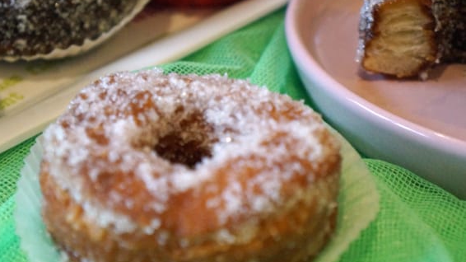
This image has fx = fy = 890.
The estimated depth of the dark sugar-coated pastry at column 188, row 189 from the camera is 23.4 centimeters.
